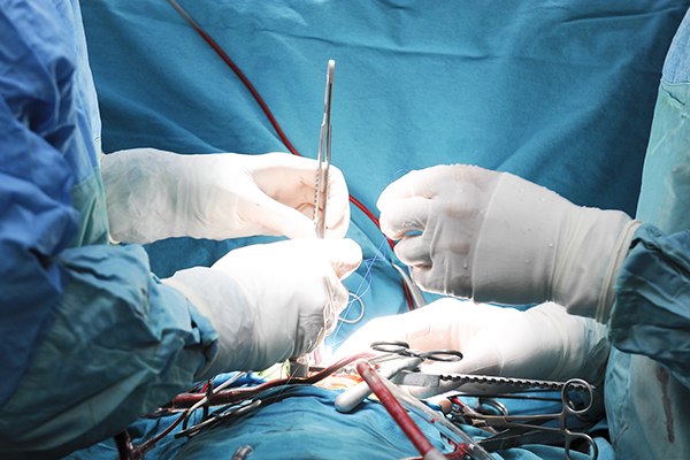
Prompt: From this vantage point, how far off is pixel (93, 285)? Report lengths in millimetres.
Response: Maybe 346mm.

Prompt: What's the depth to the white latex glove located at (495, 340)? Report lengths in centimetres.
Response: Around 56.7cm.

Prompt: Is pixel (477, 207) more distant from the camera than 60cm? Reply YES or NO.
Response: NO.

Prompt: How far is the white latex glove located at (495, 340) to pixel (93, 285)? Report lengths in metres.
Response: Roughly 0.337m in a straight line.

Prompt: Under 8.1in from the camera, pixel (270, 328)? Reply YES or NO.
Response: NO.

